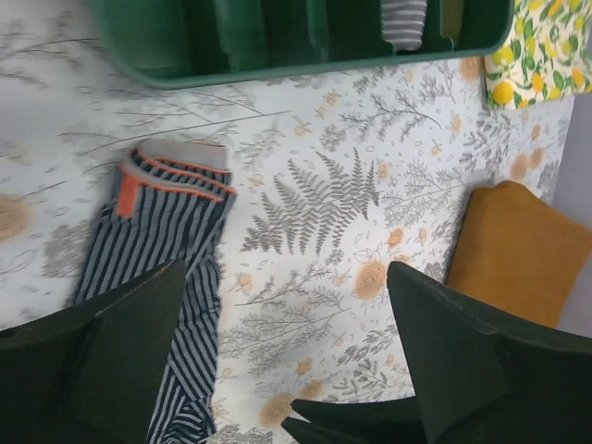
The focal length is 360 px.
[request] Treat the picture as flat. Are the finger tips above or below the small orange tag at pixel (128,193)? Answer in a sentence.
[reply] The finger tips appear below the small orange tag at pixel (128,193) in the picture.
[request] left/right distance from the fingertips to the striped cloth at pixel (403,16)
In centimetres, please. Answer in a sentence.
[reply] I need to move sideways to line up with the striped cloth at pixel (403,16), and the move is 8.4 centimetres to the right.
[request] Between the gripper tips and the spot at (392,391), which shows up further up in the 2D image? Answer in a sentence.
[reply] In the 2D image, the gripper tips appear further up.
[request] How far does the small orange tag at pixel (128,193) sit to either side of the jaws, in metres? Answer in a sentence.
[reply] The left/right gap between the gripper fingers and the small orange tag at pixel (128,193) measures 0.101 metres to the left.
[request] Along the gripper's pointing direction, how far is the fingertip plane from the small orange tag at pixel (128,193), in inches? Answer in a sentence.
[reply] In the pointing direction, the distance still to close between the jaws and the small orange tag at pixel (128,193) is 3.1 inches.
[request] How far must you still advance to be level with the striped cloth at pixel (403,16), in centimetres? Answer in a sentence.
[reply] The along-axis distance from the fingertips to the striped cloth at pixel (403,16) works out to 20.3 centimetres.
